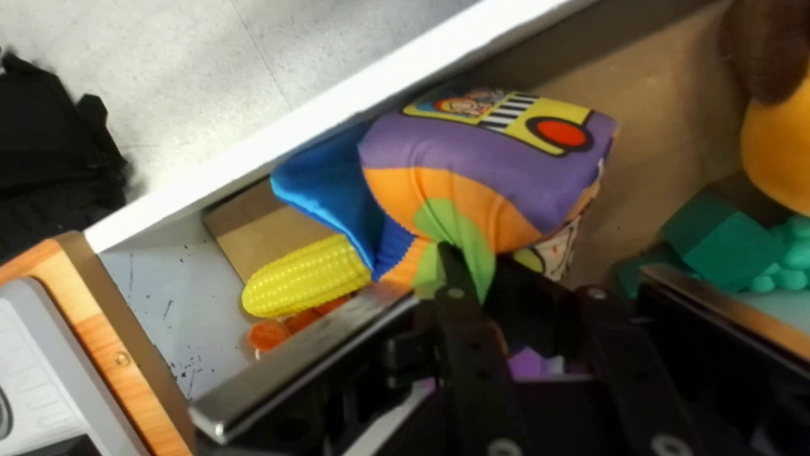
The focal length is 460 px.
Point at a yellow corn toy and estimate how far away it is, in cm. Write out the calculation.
Position in the image: (306, 275)
Opposite edges: (290, 252), (314, 307)
Size in pixels = sqrt((314 - 290)**2 + (307 - 252)**2) = 60 px
Real size ~ 3.2 cm
Depth = focal length * real size / size in pixels = 460 * 3.2 / 60 = 24.5 cm
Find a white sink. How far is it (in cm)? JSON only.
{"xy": [380, 88], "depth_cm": 16.2}
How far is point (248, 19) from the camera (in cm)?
73.6
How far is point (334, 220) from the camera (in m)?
0.179
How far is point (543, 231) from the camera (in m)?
0.139
